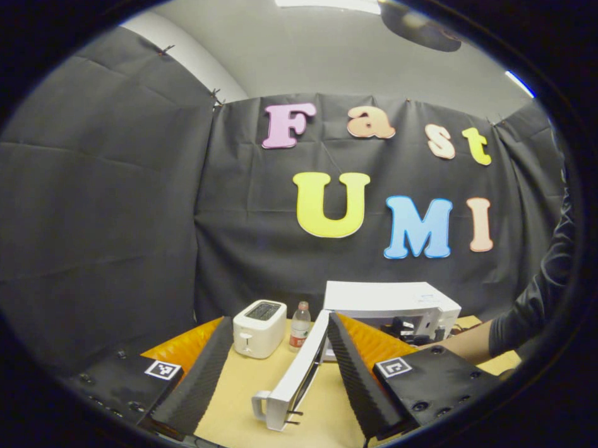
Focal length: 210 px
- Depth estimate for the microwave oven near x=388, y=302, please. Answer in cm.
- About 53.2 cm.
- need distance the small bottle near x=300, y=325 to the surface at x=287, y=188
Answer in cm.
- Somewhere around 67.1 cm.
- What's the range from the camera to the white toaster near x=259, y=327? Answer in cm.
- It's 53.3 cm away.
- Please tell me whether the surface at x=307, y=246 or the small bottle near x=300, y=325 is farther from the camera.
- The surface at x=307, y=246, it's more distant.
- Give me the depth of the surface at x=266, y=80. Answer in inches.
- 79.5 in from the camera.
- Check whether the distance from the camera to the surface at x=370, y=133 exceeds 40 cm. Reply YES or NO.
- YES
